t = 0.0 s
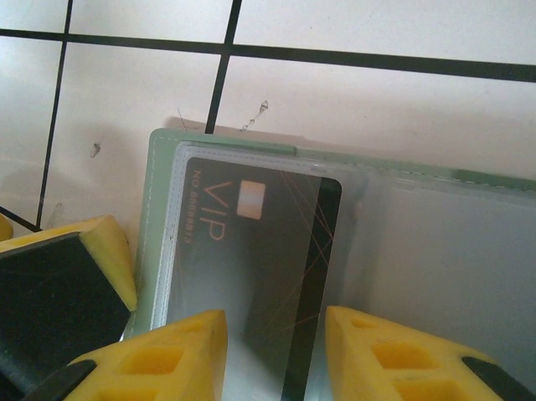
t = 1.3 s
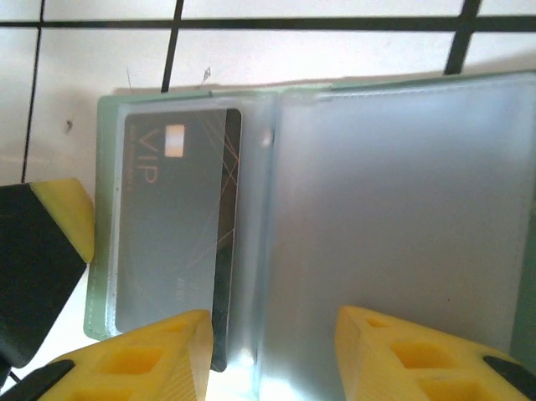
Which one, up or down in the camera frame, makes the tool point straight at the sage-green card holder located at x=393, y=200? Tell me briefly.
Up, in its own frame.
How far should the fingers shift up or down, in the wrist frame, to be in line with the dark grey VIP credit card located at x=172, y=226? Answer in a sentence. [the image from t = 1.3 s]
Move 0.010 m up.
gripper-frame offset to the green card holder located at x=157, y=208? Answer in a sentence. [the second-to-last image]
The fingertips need to go 0.044 m left, 0.015 m up and 0.043 m forward.
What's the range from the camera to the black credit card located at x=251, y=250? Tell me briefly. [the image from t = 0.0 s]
Maybe 0.104 m.
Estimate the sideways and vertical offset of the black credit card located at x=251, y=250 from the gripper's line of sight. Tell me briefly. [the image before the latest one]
Roughly 0.007 m left and 0.013 m up.
